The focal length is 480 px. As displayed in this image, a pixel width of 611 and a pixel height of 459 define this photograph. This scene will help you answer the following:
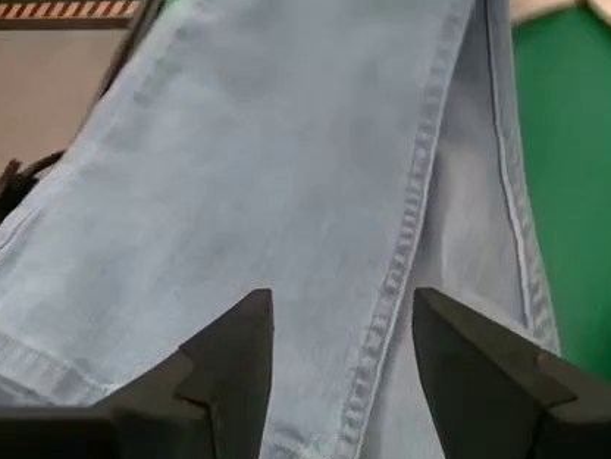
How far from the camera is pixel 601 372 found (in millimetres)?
213

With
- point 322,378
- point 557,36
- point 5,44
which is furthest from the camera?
point 5,44

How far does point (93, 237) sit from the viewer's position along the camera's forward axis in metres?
0.240

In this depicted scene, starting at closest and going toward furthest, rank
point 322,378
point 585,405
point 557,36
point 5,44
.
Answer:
point 585,405 < point 322,378 < point 557,36 < point 5,44

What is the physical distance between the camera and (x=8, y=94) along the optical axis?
1.462 m

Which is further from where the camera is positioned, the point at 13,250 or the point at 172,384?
the point at 13,250

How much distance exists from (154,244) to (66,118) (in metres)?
1.339

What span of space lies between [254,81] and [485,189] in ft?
0.511

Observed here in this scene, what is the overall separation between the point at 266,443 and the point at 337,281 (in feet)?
0.272

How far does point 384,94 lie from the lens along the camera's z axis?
0.959 ft

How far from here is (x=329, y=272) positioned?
0.243m

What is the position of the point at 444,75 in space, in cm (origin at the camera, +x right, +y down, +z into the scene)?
(8.4, -9.2, 28.7)

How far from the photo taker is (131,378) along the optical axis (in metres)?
0.212

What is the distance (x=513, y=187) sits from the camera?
265 millimetres

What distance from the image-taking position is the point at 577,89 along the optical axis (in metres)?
0.296

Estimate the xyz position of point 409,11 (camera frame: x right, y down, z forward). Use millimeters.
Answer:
(67, -141, 309)

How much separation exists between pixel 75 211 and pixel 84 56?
4.946 feet

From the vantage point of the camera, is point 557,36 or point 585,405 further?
point 557,36

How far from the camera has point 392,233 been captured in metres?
0.252

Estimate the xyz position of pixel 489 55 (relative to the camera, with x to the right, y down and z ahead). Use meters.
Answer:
(0.122, -0.115, 0.314)

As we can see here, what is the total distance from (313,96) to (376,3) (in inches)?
3.24

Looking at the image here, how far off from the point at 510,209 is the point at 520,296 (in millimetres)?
51
